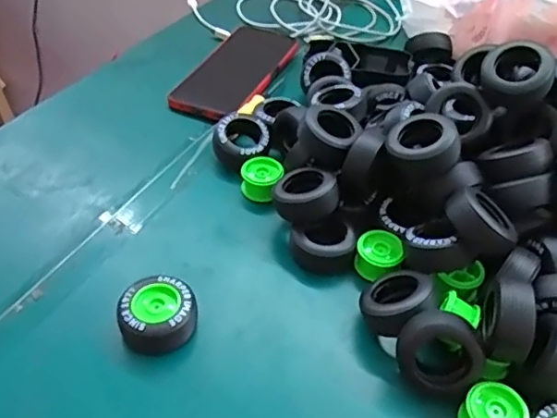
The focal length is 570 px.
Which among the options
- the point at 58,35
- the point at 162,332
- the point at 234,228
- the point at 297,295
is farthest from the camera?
the point at 58,35

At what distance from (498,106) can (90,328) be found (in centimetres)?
34.4

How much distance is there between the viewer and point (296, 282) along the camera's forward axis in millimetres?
406

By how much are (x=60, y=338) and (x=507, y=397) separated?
0.275 meters

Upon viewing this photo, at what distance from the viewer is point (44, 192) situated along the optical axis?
1.525 ft

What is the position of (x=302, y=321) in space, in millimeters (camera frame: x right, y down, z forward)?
(16, 74, 379)

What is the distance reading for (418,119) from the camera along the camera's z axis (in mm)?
410

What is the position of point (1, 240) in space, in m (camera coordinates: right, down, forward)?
(-0.202, 0.023, 0.416)

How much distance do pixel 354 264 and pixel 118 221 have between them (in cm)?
18.3

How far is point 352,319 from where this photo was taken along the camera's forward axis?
38.6cm

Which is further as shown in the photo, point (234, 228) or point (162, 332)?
point (234, 228)

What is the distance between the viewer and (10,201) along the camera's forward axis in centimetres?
44.9

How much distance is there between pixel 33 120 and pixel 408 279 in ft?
1.205

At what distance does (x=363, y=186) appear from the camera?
420 mm

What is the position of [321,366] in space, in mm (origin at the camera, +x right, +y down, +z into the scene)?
(27, 98, 356)

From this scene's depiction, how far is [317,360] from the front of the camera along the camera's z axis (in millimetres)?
359

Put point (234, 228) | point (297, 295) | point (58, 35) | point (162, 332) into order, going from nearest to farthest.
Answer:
point (162, 332), point (297, 295), point (234, 228), point (58, 35)

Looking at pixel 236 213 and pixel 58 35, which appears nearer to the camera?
pixel 236 213

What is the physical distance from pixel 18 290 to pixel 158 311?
105 millimetres

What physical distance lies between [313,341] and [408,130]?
0.541ft

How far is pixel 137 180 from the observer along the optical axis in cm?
48.0

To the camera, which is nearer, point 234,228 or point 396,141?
point 396,141

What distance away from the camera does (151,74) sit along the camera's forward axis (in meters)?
0.586
